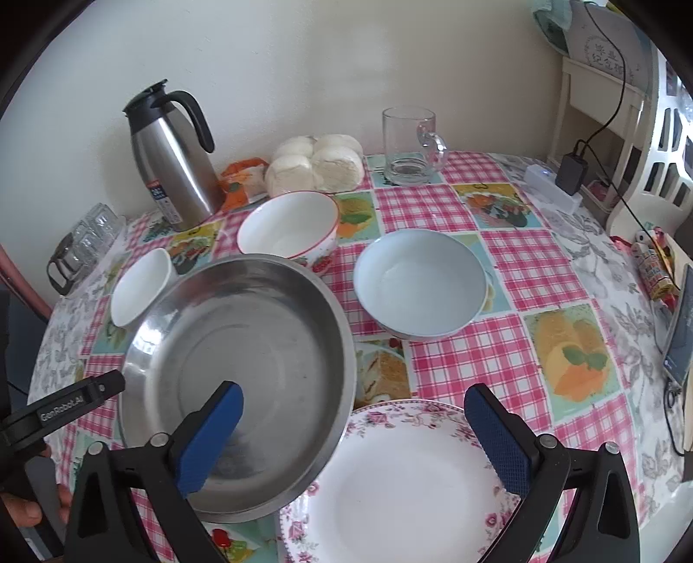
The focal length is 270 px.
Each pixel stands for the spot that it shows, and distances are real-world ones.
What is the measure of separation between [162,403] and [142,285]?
7.55 inches

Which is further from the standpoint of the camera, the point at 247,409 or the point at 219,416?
the point at 247,409

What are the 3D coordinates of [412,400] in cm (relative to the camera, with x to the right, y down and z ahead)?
(4.4, 6.9, 18.0)

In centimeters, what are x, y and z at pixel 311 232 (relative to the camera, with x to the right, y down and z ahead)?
(-4.9, -9.0, 32.1)

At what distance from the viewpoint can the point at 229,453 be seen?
0.172 m

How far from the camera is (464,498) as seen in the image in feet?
0.495

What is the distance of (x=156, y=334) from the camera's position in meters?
0.221

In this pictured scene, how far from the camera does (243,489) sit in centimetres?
14.8

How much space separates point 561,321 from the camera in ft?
0.729

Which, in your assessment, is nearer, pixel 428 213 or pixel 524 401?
pixel 524 401

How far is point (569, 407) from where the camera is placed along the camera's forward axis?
175 millimetres

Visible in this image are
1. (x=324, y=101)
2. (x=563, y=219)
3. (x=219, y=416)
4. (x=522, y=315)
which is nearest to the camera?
(x=219, y=416)

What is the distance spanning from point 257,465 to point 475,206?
399 mm

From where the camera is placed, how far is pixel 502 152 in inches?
18.37

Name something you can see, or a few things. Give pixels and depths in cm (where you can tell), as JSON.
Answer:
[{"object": "large steel plate", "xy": [243, 368], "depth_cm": 21.2}, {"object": "steel thermos", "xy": [173, 160], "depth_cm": 30.6}, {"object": "red-rimmed bowl", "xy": [288, 228], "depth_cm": 32.0}, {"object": "phone", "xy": [680, 334]}, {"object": "pale blue bowl", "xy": [420, 282], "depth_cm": 24.3}, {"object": "glass mug", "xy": [409, 147]}]

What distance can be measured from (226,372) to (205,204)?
332 millimetres

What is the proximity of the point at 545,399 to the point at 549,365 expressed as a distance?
36 millimetres

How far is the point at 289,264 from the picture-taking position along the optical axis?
22.5 cm
